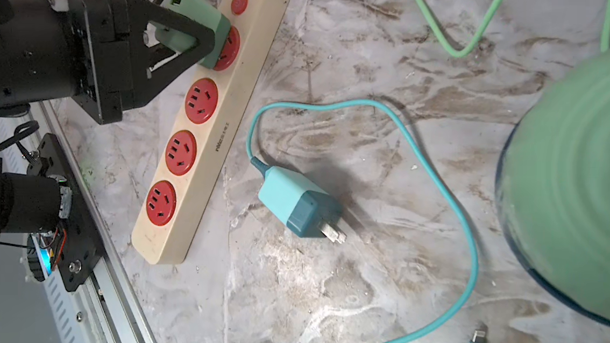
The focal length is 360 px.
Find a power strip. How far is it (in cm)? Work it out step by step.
Position in the image: (255, 0)
Edge pixels: (183, 106), (237, 128)
Apparent size = √((237 − 183)² + (128 − 106)²) = 58 px
Actual size ≈ 5.1 cm
Distance = focal length × actual size / apparent size = 360 × 5.1 / 58 = 31.7 cm
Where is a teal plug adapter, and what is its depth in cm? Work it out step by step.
Position in the image: (298, 202)
Edge pixels: (264, 177), (345, 239)
Apparent size = √((345 − 264)² + (239 − 177)²) = 102 px
Actual size ≈ 6.4 cm
Distance = focal length × actual size / apparent size = 360 × 6.4 / 102 = 22.6 cm
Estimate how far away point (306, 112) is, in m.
0.280
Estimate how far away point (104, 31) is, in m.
0.206
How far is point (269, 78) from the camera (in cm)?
30.4
